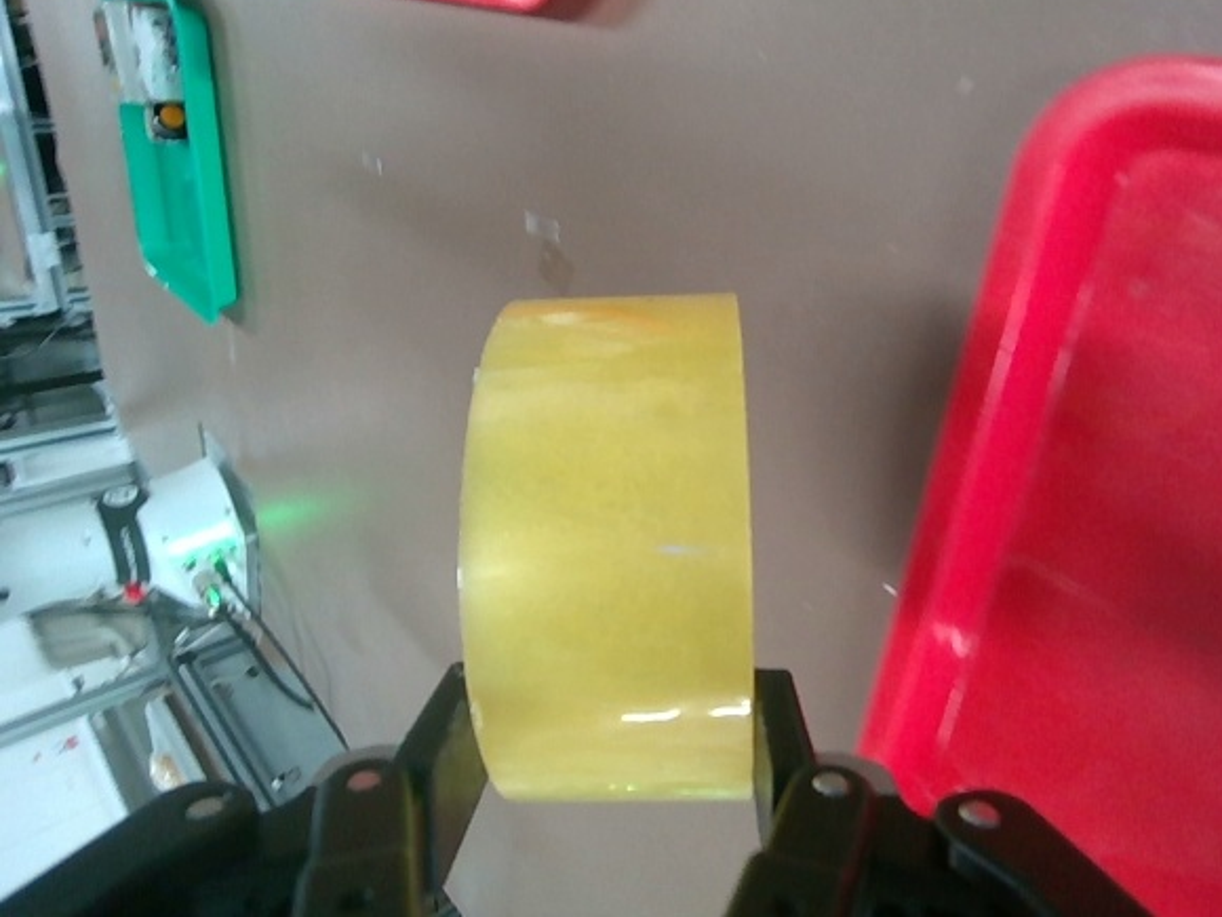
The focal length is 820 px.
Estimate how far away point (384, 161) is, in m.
0.585
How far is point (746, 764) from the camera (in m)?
0.133
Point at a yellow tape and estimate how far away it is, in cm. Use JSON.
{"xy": [605, 595], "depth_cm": 12.6}
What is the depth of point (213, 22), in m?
0.753
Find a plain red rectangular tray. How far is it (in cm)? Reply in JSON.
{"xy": [1117, 652], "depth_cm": 28.8}
